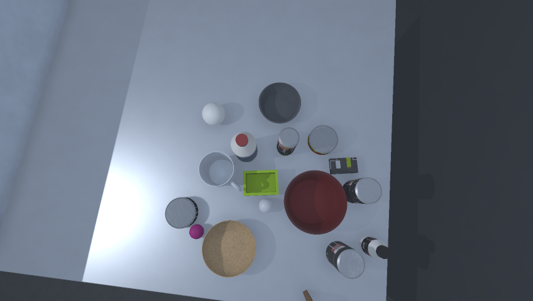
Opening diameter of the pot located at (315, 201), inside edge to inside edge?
~0.163 metres.
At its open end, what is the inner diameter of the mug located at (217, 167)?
~0.089 metres.
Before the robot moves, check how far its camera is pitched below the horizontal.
~79°.
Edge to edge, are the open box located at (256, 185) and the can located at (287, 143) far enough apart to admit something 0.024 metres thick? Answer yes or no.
Yes.
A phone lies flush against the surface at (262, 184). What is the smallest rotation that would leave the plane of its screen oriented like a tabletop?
~0°.
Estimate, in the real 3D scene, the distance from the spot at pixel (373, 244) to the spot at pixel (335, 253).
~0.103 metres.
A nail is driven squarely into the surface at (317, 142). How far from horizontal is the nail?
~90°.
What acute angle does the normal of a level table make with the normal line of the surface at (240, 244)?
~0°.
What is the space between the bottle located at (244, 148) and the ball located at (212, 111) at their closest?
~0.079 metres.
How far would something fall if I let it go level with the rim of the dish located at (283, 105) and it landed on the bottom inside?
~0.040 metres.
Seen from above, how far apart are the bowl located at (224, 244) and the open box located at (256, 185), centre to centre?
~0.192 metres.
